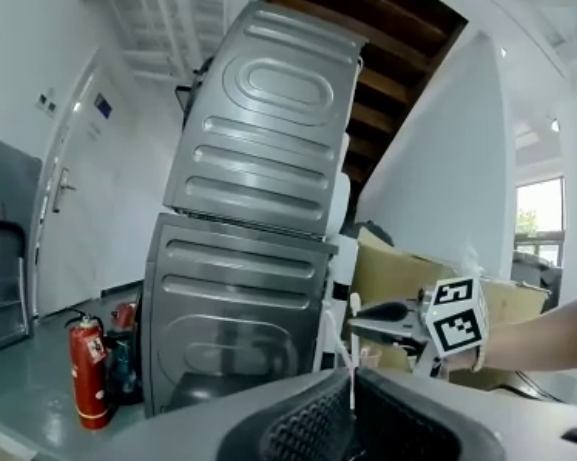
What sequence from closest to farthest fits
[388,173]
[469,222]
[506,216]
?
[506,216]
[469,222]
[388,173]

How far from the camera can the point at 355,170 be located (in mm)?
2137

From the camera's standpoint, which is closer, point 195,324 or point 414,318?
point 414,318

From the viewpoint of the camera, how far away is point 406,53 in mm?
1295

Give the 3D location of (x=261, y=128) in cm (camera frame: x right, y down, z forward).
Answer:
(-8.7, -30.3, 69.0)

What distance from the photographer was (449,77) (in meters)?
1.315

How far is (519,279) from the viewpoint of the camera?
90.1 cm

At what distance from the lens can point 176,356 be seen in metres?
0.616

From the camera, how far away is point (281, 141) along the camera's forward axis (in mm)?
696

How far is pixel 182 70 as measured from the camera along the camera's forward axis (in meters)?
2.210

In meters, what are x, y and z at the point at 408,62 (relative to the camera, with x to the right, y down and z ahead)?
(0.751, -1.199, 1.306)

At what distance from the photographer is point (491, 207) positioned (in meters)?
0.856

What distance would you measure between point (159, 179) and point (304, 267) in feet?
9.135

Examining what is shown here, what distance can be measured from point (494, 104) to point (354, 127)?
107.8 cm

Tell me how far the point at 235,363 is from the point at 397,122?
1941 mm

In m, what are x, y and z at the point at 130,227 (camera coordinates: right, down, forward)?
(-1.921, -0.071, 2.706)

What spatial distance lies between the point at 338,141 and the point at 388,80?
126.8cm

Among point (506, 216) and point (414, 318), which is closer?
point (414, 318)

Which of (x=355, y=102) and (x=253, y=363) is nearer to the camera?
(x=253, y=363)

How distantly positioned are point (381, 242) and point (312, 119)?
0.587 meters

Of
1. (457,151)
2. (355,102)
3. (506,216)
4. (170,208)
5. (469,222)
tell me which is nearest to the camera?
(170,208)

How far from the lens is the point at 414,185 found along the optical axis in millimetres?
1568

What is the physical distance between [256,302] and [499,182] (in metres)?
1.194
